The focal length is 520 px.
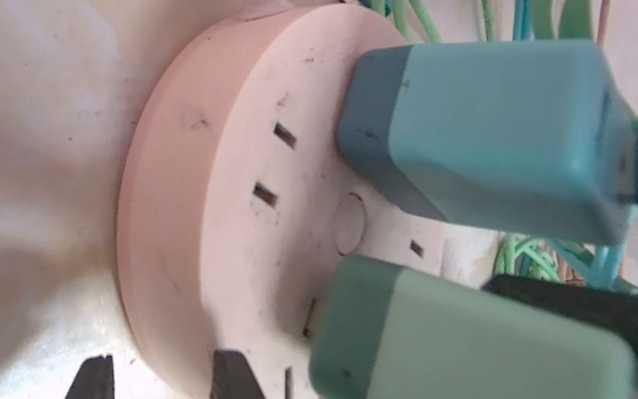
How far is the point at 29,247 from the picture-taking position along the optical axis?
97 millimetres

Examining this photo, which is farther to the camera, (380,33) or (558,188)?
(380,33)

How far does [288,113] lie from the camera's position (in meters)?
0.11

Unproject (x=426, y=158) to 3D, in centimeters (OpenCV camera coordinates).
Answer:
(2.0, -0.9, 11.4)

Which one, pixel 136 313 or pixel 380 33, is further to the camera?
pixel 380 33

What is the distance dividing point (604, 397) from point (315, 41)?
0.235 ft

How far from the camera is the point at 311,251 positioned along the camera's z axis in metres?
0.12

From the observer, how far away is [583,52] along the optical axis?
10.8 cm

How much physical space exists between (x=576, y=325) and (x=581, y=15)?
60 mm

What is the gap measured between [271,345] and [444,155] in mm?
50

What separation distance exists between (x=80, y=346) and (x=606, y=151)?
0.351 feet

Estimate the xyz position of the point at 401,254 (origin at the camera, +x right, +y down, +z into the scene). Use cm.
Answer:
(2.0, 1.2, 15.7)

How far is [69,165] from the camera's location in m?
0.10

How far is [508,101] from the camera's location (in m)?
0.11

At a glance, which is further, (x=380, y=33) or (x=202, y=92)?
(x=380, y=33)

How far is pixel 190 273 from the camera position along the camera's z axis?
0.10 meters

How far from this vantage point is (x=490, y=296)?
103mm

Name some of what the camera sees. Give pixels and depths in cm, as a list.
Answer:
- green plug (469, 389): 9.7 cm
- socket (220, 172): 10.0 cm
